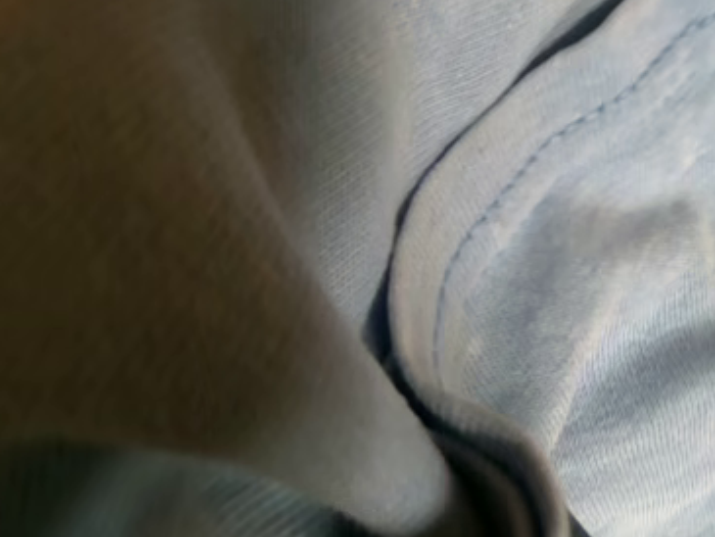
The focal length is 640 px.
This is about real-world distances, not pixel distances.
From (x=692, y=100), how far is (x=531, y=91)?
2.8 cm

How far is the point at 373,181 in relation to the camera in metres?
0.068

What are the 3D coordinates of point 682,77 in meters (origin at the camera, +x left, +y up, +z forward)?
(-0.045, 0.027, 0.083)

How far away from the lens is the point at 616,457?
0.102m

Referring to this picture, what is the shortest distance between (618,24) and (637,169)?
0.067ft

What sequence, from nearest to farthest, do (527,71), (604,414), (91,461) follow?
(91,461), (527,71), (604,414)

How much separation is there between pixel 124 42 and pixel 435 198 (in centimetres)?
3.6

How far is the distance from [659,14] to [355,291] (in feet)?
0.175

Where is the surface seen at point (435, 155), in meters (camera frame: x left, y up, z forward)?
(-0.009, 0.013, 0.074)

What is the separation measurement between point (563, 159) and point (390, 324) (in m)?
0.031

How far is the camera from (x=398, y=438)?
62 mm

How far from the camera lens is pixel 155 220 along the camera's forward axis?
0.178 ft

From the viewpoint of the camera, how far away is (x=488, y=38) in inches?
2.76

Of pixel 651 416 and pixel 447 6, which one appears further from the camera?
pixel 651 416

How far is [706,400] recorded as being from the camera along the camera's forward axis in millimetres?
104

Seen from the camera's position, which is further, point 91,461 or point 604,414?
point 604,414

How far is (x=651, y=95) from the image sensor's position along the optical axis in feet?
0.269

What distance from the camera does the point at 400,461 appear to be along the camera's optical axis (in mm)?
62

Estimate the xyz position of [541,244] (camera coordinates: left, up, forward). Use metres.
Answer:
(-0.025, 0.003, 0.084)

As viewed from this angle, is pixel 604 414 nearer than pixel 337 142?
No

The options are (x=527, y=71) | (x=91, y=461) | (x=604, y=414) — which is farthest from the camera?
(x=604, y=414)

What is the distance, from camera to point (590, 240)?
0.086 metres
